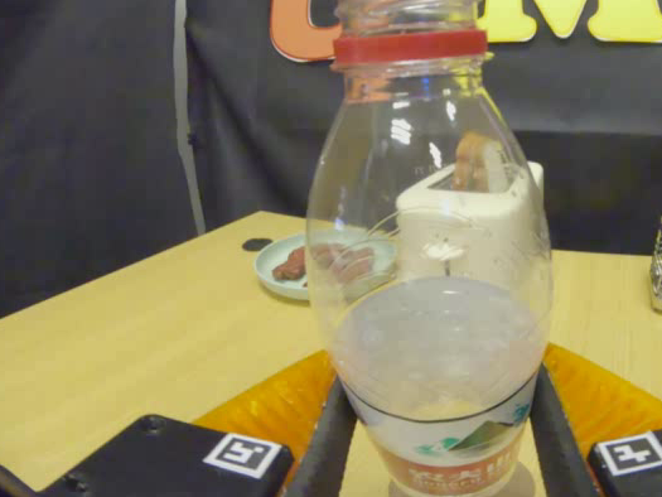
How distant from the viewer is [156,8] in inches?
35.45

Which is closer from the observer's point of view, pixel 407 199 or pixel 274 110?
pixel 407 199

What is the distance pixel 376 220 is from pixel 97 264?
108.7 cm

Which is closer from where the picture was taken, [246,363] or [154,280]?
[246,363]

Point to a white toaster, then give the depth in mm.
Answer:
[479, 220], 81 mm

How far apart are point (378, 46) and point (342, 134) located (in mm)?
24

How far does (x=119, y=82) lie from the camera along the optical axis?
0.90 m

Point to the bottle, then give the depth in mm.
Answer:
(430, 245), 83 mm

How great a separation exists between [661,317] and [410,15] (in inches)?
16.01

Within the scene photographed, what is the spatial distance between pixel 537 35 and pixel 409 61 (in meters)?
0.63

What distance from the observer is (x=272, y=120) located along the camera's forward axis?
902 millimetres

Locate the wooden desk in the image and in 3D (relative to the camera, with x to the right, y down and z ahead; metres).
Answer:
[126,346], at (-0.262, 0.146, 0.460)

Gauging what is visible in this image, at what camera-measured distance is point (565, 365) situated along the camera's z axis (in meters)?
0.12

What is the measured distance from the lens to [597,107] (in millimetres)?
495

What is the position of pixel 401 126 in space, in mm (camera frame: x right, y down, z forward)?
(14, -29, 81)

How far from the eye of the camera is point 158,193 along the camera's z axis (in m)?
1.06

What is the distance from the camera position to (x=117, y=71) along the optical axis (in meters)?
0.89

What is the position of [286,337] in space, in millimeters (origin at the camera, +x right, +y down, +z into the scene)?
(-50, 109, 434)

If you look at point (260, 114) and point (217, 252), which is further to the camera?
point (260, 114)

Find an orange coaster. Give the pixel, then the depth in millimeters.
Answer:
(618, 403), 89 millimeters

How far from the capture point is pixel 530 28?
20.18 inches
